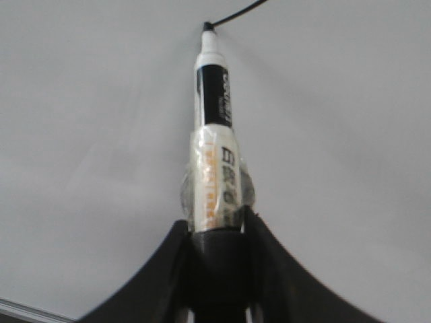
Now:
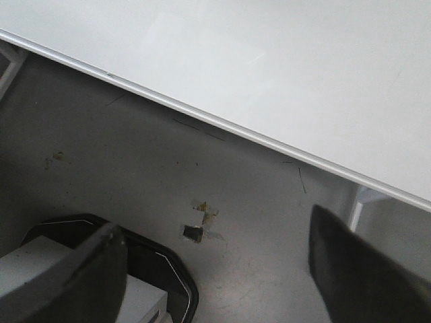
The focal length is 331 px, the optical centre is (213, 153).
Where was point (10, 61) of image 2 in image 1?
out of view
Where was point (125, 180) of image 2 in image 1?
out of view
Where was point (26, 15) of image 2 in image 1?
out of view
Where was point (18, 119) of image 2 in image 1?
out of view
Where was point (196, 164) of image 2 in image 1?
out of view
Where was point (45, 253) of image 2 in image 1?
out of view
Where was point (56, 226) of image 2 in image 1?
out of view
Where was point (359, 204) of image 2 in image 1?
out of view
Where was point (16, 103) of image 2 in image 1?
out of view
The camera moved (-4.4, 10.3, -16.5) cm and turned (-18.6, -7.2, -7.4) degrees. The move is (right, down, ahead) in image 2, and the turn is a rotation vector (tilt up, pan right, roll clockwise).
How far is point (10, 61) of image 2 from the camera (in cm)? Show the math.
Match in image 1: out of view, so can't triangulate
Estimated depth ≈ 114.7 cm
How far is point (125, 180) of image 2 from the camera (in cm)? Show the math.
Match in image 1: out of view, so can't triangulate
Estimated depth ≈ 112.3 cm
